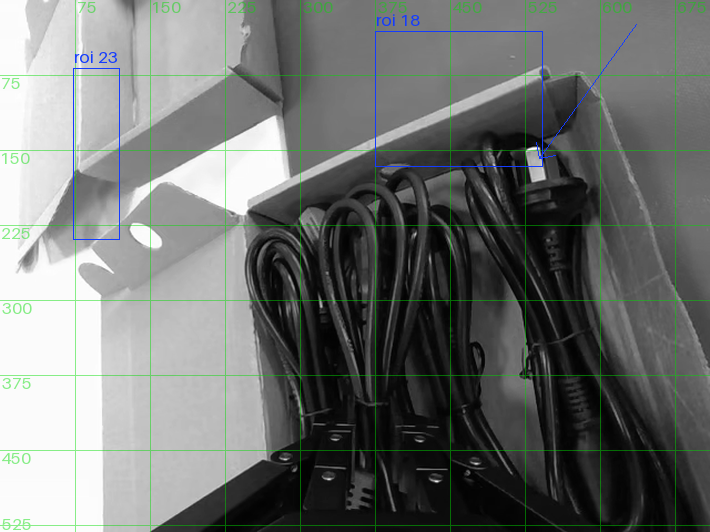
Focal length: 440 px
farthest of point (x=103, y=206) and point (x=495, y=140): point (x=103, y=206)
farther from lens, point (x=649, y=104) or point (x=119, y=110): point (x=119, y=110)
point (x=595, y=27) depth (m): 0.222
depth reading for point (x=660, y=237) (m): 0.196
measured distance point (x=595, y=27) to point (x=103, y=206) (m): 0.423
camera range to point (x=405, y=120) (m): 0.272
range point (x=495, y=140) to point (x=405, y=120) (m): 0.083
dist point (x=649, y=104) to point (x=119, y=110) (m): 0.416
